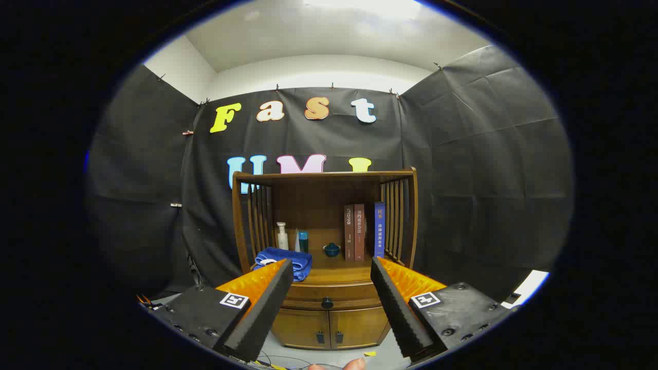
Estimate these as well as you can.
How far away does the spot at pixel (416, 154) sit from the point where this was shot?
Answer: The camera is 1.16 m from the spot at pixel (416, 154).
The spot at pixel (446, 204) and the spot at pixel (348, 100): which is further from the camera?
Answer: The spot at pixel (348, 100) sits farther back.
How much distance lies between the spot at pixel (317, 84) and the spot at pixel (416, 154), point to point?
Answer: Close to 1.27 m.
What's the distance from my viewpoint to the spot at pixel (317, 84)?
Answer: It's roughly 1.40 m from the lens.
